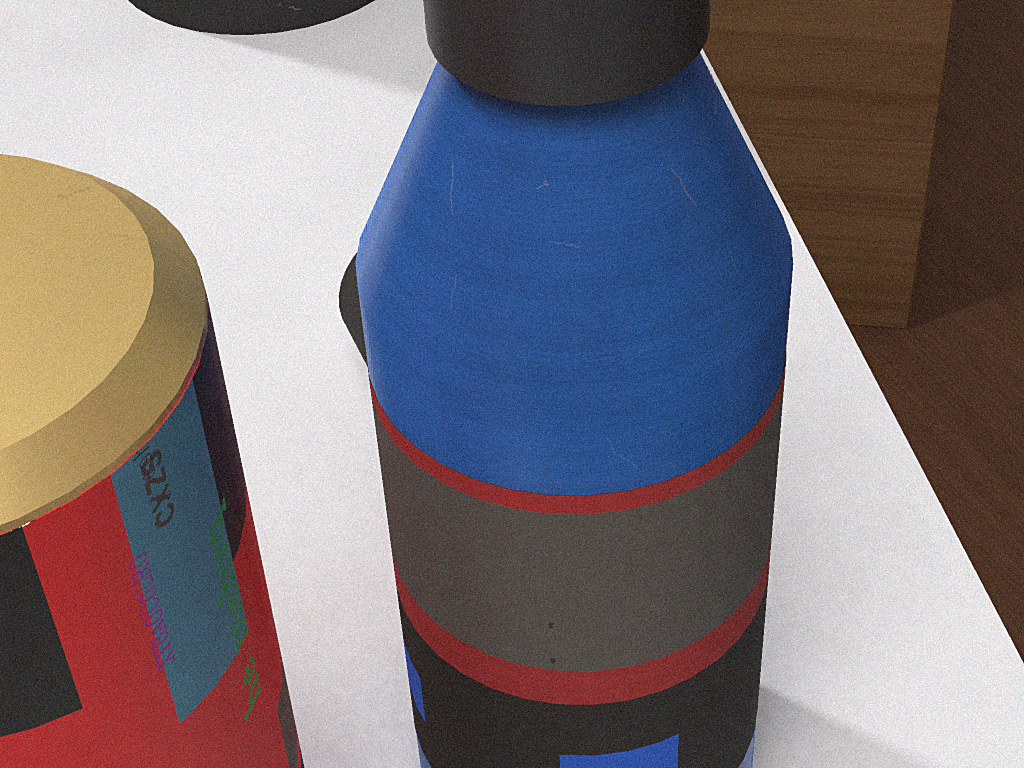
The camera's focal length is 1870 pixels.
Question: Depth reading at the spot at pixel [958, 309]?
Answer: Roughly 218 centimetres

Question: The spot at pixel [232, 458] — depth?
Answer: Roughly 18 centimetres

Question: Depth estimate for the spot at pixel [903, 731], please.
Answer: Roughly 29 centimetres

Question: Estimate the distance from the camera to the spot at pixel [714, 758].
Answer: Roughly 26 centimetres

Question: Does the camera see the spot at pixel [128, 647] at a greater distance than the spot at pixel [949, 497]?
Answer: Nope

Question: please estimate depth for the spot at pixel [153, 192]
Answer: Roughly 40 centimetres

